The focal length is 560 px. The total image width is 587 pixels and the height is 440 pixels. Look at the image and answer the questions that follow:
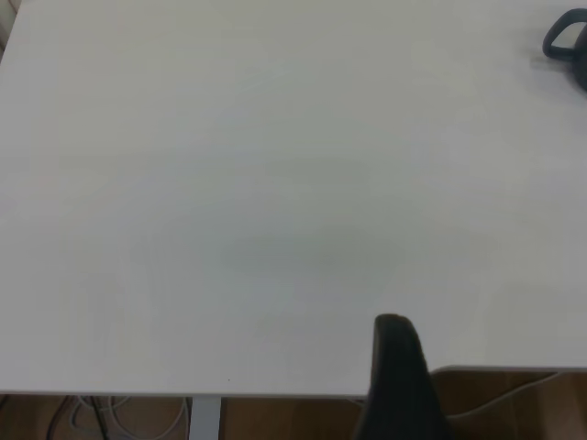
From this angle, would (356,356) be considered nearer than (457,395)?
Yes

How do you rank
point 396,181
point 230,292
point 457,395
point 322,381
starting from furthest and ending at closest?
point 457,395
point 396,181
point 230,292
point 322,381

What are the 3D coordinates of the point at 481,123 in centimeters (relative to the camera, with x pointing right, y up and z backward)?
(17.9, 10.2, -55.7)

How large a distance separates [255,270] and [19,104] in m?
0.306

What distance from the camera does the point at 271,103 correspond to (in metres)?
0.572

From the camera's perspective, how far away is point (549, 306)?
47.4 cm

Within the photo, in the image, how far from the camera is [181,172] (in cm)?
53.7

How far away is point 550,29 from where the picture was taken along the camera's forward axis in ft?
1.854

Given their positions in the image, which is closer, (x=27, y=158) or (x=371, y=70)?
(x=27, y=158)

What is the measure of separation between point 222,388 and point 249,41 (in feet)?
1.197

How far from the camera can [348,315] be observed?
47.3 cm

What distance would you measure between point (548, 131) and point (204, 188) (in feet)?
1.106

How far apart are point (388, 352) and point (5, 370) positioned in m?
0.444

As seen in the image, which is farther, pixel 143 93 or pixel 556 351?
pixel 143 93

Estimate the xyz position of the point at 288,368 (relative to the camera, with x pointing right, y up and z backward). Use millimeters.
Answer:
(-9, -115, -455)

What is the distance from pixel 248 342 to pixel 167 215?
0.142 meters

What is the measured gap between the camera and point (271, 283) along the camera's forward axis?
48.6cm

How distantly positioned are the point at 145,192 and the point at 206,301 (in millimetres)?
126

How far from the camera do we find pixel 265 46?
60.5cm

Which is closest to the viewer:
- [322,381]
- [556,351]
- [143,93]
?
[556,351]

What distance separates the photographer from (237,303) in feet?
1.570

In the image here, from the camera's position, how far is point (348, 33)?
0.611m

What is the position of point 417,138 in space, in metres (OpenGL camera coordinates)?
(0.115, 0.086, -0.550)
